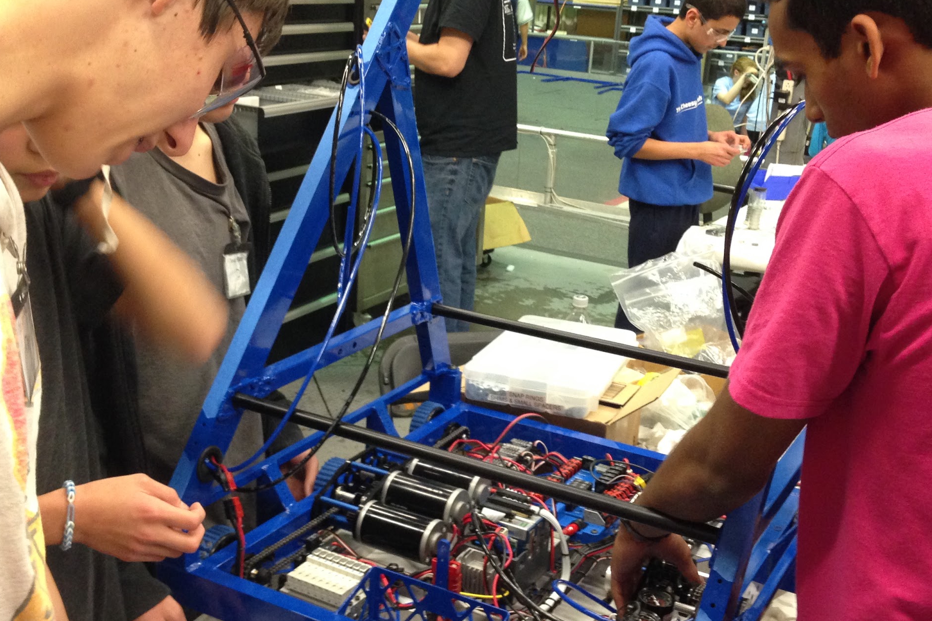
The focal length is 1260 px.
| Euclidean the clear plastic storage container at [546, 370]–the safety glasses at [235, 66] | 1.22 m |
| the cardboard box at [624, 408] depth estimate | 2.23 m |
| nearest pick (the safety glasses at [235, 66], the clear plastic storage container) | The safety glasses |
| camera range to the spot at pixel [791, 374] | 1.22 m |
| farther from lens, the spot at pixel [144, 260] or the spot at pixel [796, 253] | The spot at pixel [144, 260] |
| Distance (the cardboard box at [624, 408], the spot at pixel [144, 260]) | 0.97 m |
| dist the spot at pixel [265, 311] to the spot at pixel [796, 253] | 0.83 m |
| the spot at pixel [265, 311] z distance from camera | 1.78 m |
